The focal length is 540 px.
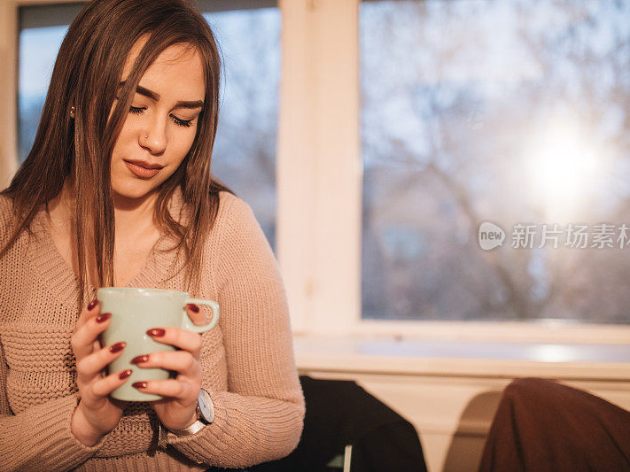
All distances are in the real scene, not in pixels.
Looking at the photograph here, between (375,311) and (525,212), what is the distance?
0.54m

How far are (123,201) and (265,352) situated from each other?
0.39 meters

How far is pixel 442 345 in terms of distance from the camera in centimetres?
152

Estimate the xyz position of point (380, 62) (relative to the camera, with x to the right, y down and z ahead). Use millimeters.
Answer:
(207, -548, 1693)

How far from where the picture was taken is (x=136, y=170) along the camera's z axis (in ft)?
2.86

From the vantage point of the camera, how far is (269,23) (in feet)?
5.75

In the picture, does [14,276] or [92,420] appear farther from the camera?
[14,276]

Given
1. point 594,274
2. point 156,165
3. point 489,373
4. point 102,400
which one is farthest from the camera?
point 594,274

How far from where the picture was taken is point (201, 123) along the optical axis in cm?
96

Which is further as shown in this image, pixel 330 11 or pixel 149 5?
pixel 330 11

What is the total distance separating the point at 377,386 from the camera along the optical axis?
4.53 feet

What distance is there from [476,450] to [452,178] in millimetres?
770

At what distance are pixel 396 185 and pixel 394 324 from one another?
0.43m

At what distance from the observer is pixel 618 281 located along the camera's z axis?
5.09ft

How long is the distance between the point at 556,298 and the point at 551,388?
0.60 m

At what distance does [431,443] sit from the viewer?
1.37 meters

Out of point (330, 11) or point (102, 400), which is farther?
point (330, 11)

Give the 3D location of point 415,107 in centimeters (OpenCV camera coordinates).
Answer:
(31, -40, 167)

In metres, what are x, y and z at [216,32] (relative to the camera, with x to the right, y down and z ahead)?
(-0.19, -0.39, 1.04)

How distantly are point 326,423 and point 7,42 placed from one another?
166cm

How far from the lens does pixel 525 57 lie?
161 centimetres

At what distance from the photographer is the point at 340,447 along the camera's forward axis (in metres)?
1.03

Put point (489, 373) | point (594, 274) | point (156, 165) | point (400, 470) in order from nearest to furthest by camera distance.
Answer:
point (156, 165) < point (400, 470) < point (489, 373) < point (594, 274)
